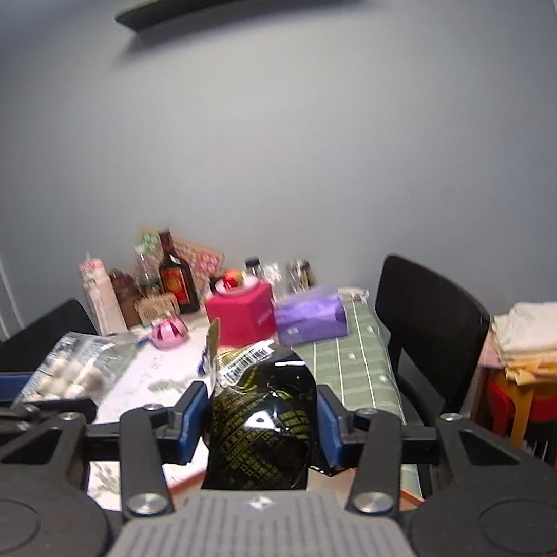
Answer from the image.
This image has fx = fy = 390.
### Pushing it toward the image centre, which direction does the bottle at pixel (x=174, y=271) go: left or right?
Right.

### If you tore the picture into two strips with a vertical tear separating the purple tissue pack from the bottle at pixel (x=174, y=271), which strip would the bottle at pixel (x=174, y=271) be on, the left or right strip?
Left.

